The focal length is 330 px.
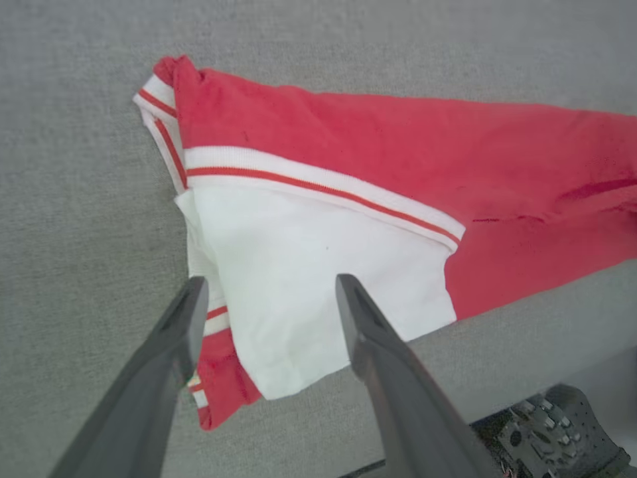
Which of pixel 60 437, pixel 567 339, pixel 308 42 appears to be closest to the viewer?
pixel 60 437

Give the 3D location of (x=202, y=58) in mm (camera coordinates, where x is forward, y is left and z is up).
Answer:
(195, 74, 116)

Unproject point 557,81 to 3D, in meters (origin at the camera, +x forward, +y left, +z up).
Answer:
(0.320, -0.224, 0.148)

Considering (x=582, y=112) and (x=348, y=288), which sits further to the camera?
(x=582, y=112)

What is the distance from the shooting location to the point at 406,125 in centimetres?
22.8

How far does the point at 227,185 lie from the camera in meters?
0.17

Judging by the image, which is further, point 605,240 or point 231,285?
point 605,240

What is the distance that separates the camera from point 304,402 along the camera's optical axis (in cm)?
21.3

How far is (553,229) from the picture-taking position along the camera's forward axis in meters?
0.30

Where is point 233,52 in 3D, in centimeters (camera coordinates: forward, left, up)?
(20.4, 5.5, 12.3)

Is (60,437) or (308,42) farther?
(308,42)

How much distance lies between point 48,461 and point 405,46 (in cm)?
35.7

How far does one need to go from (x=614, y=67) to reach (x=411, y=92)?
0.29 metres

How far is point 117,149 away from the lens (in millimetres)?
172

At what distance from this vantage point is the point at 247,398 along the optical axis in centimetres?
19.3

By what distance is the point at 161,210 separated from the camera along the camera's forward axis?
0.18 metres

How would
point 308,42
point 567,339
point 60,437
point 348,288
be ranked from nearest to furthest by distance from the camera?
point 348,288, point 60,437, point 308,42, point 567,339

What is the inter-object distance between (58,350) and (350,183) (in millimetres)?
191

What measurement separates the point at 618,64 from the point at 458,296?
0.35 meters

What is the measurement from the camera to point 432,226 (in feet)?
0.75

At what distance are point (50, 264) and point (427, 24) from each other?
321 millimetres

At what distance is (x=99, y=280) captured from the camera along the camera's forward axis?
0.17 metres

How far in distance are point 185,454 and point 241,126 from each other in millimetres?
197
